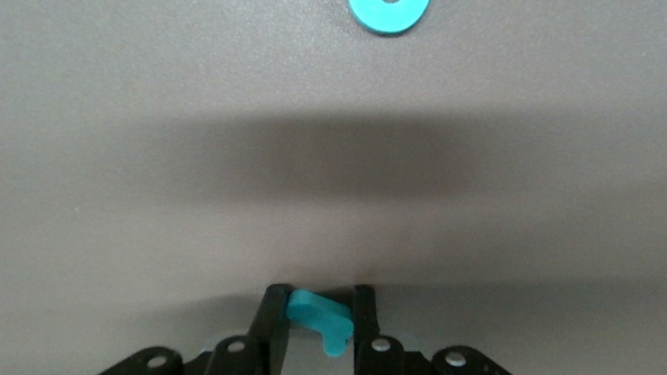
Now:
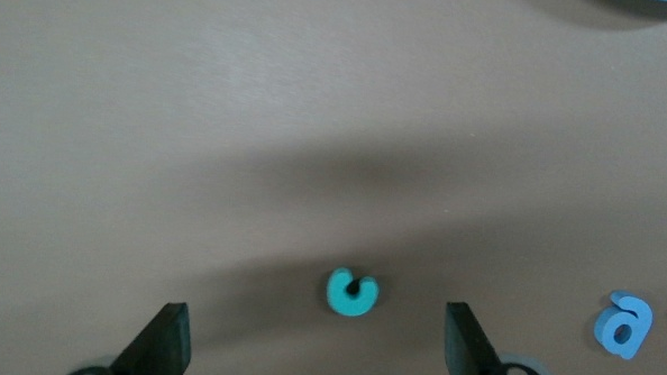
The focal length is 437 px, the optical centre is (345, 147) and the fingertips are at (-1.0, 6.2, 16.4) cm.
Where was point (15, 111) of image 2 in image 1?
out of view
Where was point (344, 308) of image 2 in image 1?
[375, 17]
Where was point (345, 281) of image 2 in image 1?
out of view
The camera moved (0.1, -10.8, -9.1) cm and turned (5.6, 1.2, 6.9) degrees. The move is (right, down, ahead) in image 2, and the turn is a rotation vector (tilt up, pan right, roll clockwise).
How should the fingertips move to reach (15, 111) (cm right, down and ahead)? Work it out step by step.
Same point in image 1: out of view, so can't triangulate
Depth ≈ 21.5 cm
Right of the camera ≈ -16.5 cm
Down from the camera ≈ -1.8 cm
From the fingertips = (right, down, depth) − fingertips = (-16.5, -1.8, 21.5) − (-1.0, 6.2, 16.4) = (-15.5, -8.0, 5.1) cm
If I closed now, would that point be between the fingertips? no
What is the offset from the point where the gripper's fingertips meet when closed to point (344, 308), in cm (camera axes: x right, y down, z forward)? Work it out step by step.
Same point in image 1: (375, 17)
Lens distortion: small
With the camera's turn undone = (375, 17) rotated by (-5.6, -1.2, -6.9) degrees = (352, 60)
Parallax in y = 60 − 308 = -248 px
Pixels from centre = 60 − 147 = -87 px
Depth = (focal length × move down − pixels from centre × move ahead) ÷ parallax = (437 × (-10.8) − (-87) × (-9.1)) ÷ (-248) = (-4719.6 − 791.7) ÷ (-248) = -5511.3 ÷ (-248) = 22.2 cm
Right of the camera = (x − centre x) × depth ÷ focal length = (344 − 345) × 22.2 ÷ 437 = -0.1 cm
Down from the camera = (y − centre y) × depth ÷ focal length = (308 − 147) × 22.2 ÷ 437 = 8.2 cm
From the fingertips = (right, down, depth) − fingertips = (-0.1, 8.2, 22.2) − (-1.0, 6.2, 16.4) = (0.9, 2.0, 5.8) cm
If I closed now, would that point be between the fingertips? no
